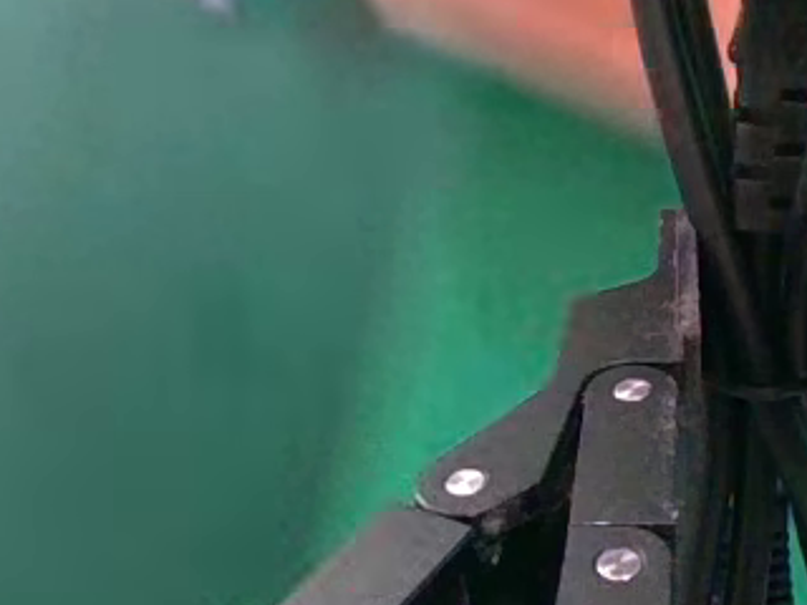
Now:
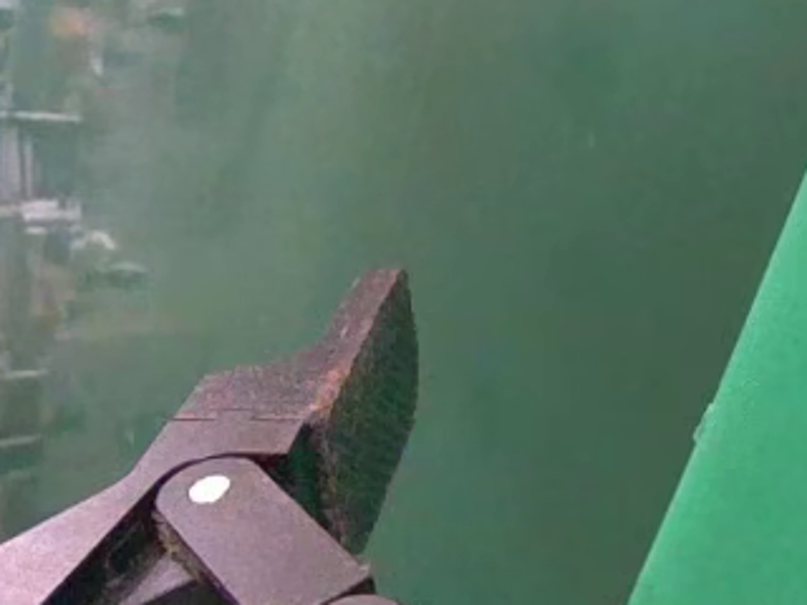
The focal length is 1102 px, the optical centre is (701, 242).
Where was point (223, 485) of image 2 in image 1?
on the gripper
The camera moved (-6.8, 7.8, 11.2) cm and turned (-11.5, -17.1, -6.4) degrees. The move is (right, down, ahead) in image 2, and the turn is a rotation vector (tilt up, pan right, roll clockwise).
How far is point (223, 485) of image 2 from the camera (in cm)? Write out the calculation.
In image 1: it moves with the camera, so can't triangulate
Estimated depth ≈ 10.5 cm
